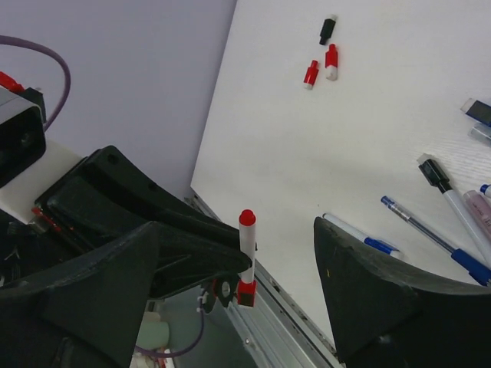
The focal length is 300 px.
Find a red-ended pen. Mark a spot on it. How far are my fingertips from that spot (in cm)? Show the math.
Where the fingertips would meet: pixel (236, 225), depth ≈ 14.9 cm
Red-ended pen: pixel (312, 70), depth ≈ 43.3 cm
Forward = object depth − fingertip depth = 43.3 − 14.9 = 28.4 cm
Right of the fingertips ≈ 9.9 cm
Down from the fingertips ≈ -18.4 cm
Total distance = √(forward² + right² + down²) = √(28.4² + 9.9² + (-18.4)²) = 35.3 cm
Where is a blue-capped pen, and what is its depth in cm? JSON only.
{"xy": [479, 272], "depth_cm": 22.3}
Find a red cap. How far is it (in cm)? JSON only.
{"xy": [248, 218], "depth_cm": 18.3}
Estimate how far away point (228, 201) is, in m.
0.63
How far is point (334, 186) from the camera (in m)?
0.38
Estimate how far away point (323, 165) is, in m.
0.40
